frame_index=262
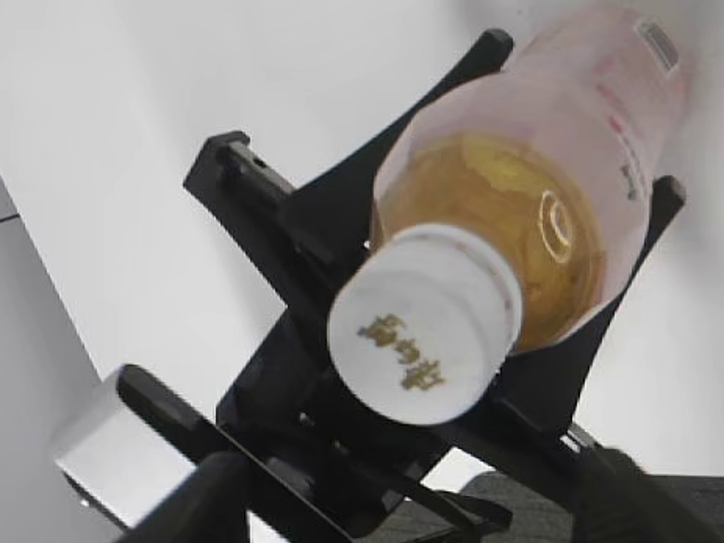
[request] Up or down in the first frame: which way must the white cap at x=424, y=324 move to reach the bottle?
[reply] up
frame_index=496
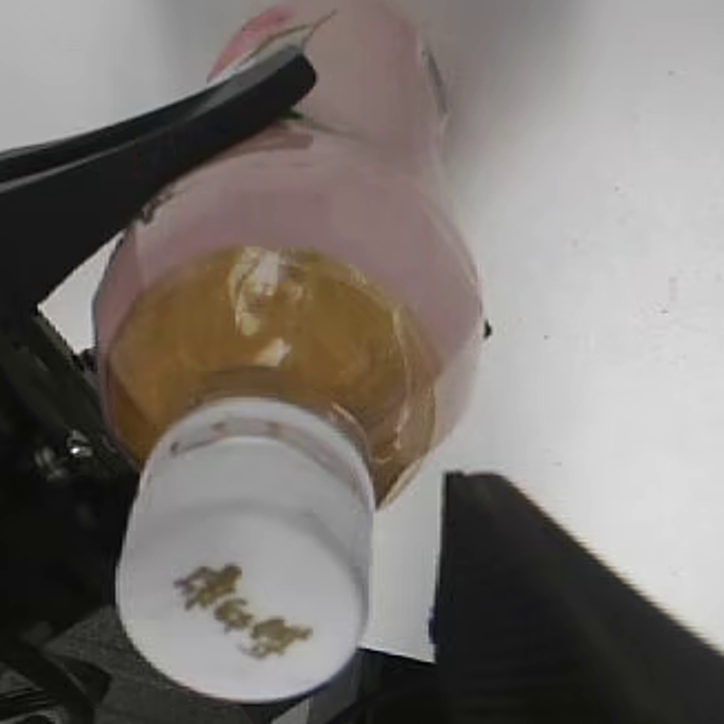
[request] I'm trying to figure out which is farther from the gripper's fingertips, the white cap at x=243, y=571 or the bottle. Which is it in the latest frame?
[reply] bottle
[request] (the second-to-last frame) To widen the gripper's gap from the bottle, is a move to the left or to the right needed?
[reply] left
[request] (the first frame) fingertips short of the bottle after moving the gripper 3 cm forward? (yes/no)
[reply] yes
